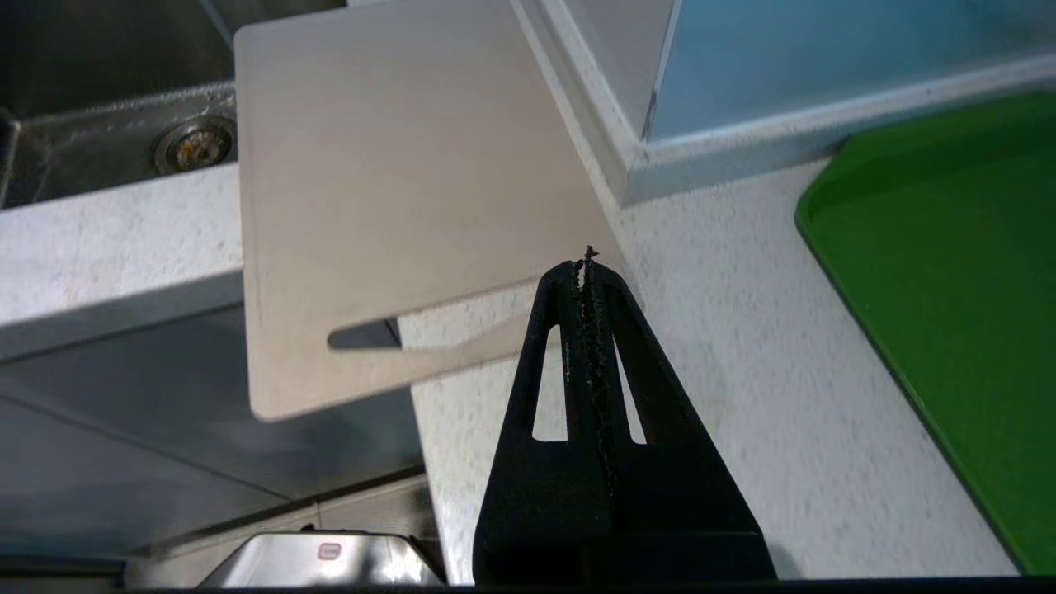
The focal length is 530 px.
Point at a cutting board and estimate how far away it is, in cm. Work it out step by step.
Location: (419, 200)
Endpoints: (243, 226), (581, 166)
Span in pixels = √((581 - 243)² + (226 - 166)²) = 343 px
Actual span ≈ 24.7 cm
Depth = focal length · actual span / span in pixels = 530 · 24.7 / 343 = 38.2 cm
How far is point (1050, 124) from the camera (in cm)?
40.0
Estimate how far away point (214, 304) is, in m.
0.38
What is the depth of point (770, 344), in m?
0.33
